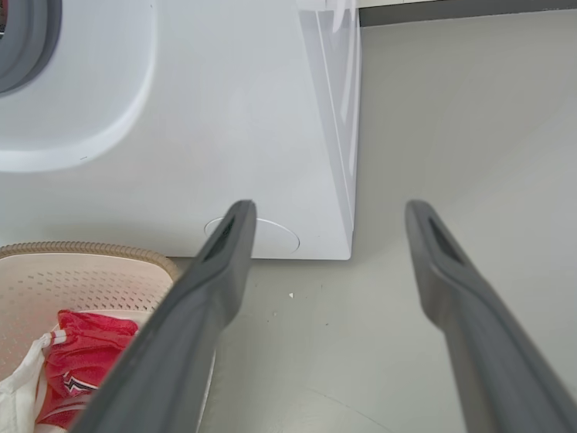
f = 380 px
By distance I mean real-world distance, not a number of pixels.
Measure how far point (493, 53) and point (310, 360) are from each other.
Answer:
About 644 mm apart.
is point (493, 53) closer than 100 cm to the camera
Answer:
Yes.
